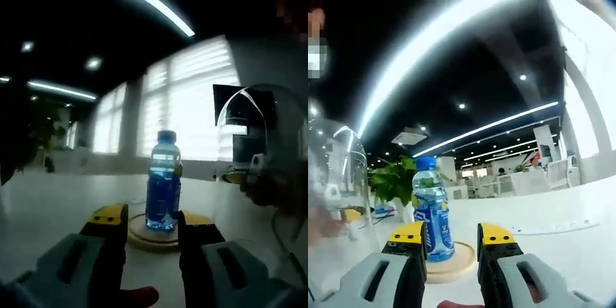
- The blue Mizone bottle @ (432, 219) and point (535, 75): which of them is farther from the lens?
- Farther: point (535, 75)
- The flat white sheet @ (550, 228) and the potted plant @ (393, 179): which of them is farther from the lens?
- Farther: the potted plant
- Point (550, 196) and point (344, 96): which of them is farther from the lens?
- Farther: point (344, 96)
